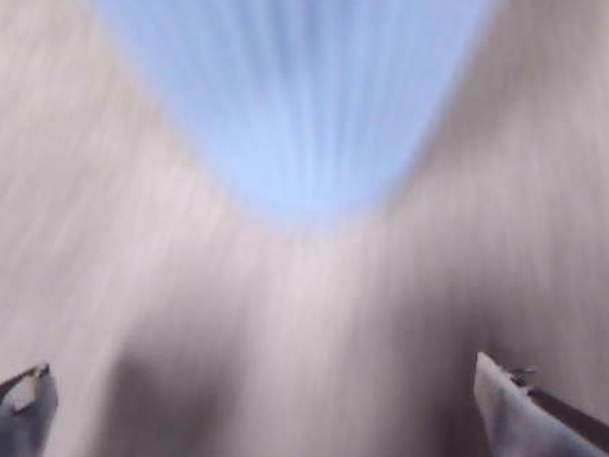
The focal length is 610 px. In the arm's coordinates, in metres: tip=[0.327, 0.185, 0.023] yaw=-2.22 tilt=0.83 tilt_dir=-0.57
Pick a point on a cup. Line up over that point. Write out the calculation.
Cup: pixel (296, 67)
Going straight down, the gripper lands at: (276, 395)
Gap right in the picture ≈ 0.008 m
Gap up in the picture ≈ 0.027 m
Picture right, in the arm's axes = (cos(yaw), sin(yaw)) = (cos(-2.22), sin(-2.22)) = (-0.605, -0.797)
Picture up, in the arm's axes = (-sin(yaw), cos(yaw)) = (0.797, -0.605)
Move = gap right × picture right + gap up × picture up = 0.008 × (-0.605, -0.797) + 0.027 × (0.797, -0.605) = (0.017, -0.023) m
Goal = tip + move = (0.327, 0.185) + (0.017, -0.023) = (0.344, 0.162) m
Distance to move = √(0.017² + (-0.023)²) = 0.029 m
Already lined up (within 0.02 m)? 0.029 ≥ 0.02, so no
